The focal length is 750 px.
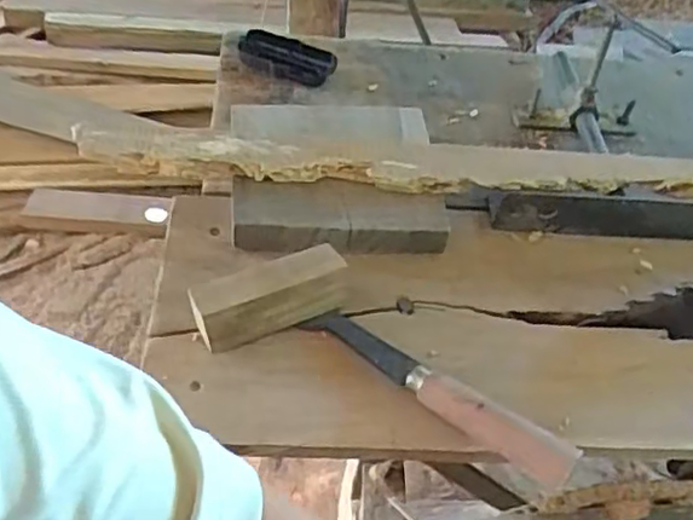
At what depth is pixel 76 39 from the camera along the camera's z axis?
2246mm

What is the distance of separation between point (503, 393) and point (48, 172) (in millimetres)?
1623

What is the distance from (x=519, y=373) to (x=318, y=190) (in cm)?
24.4

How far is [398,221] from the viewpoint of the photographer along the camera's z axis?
26.68 inches

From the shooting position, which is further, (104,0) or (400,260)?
(104,0)

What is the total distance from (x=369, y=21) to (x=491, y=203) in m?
2.145

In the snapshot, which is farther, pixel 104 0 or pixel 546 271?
pixel 104 0

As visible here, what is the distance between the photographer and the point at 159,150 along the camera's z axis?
0.696m

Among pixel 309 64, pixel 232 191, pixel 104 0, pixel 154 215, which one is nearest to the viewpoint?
pixel 232 191

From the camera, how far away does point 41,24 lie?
2279 millimetres

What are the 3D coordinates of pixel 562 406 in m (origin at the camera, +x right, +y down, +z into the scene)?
(0.174, 0.118, 0.601)

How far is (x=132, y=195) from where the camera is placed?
187.9cm

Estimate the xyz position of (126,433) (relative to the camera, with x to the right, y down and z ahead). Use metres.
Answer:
(-0.078, 0.062, 0.265)

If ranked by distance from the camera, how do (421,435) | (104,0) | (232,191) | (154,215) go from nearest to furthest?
1. (421,435)
2. (232,191)
3. (154,215)
4. (104,0)

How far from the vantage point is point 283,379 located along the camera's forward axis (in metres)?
0.588

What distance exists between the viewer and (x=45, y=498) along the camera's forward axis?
0.233 metres

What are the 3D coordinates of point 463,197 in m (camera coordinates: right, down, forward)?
(0.112, -0.059, 0.712)

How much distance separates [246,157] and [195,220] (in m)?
0.075

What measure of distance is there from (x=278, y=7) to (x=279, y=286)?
1.941m

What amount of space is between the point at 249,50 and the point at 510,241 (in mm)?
380

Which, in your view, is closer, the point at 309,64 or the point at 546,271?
the point at 546,271

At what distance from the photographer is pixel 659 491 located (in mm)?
621

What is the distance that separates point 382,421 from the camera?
574 mm
